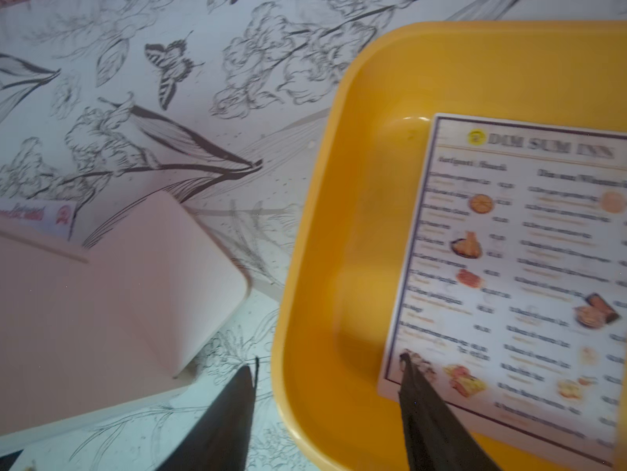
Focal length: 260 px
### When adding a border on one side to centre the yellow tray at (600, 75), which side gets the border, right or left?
Right

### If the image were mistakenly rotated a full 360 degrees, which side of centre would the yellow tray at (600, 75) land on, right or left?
Right

